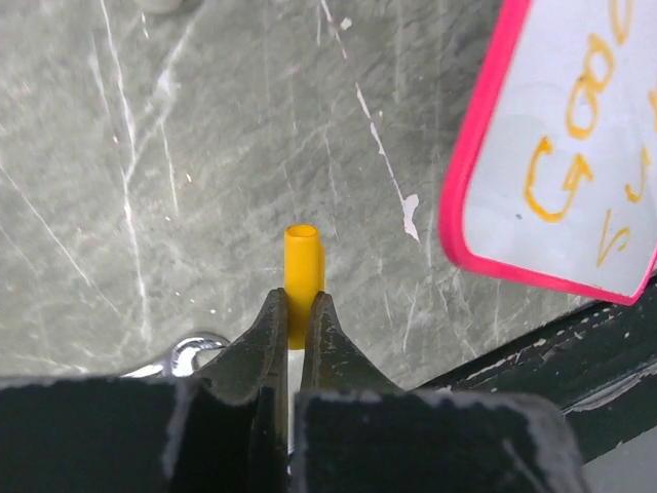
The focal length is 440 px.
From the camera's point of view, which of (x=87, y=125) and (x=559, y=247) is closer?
(x=559, y=247)

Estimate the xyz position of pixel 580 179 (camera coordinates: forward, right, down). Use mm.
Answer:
(186, 106, -28)

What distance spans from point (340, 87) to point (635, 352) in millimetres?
312

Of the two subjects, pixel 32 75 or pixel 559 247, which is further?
pixel 32 75

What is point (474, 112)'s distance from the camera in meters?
0.127

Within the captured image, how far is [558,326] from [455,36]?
0.229 m

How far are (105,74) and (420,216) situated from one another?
222mm

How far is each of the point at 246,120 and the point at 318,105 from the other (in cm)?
4.8

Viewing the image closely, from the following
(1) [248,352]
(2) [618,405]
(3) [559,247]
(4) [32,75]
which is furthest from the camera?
(2) [618,405]

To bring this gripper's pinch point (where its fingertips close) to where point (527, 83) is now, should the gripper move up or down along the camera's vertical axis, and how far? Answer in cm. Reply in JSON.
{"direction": "up", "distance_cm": 6.8}

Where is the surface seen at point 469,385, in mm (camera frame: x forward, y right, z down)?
(336, 107, 106)

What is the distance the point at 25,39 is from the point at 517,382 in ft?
1.334

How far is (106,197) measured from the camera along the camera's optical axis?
10.96 inches

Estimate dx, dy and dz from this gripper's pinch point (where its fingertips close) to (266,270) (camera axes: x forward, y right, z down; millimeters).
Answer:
(152, -35, -2)

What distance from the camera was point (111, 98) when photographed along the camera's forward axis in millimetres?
271

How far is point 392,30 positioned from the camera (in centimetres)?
29.2

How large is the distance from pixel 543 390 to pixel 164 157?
0.327 m

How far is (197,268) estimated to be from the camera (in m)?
0.293

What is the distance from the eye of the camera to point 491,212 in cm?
14.4

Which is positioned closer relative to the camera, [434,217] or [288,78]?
[288,78]

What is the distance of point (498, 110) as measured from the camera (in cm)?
13.0

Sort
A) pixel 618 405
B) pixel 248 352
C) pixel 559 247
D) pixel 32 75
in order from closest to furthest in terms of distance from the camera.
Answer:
pixel 248 352, pixel 559 247, pixel 32 75, pixel 618 405

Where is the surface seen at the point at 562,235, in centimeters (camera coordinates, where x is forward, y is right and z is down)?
(19.0, 10.0, -0.5)

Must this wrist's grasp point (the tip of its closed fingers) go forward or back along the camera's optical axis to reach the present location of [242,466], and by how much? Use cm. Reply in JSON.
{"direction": "back", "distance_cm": 9.3}

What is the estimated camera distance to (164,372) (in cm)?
29.6

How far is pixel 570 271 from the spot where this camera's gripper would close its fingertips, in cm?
13.7

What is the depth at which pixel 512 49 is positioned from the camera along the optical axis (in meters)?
0.126
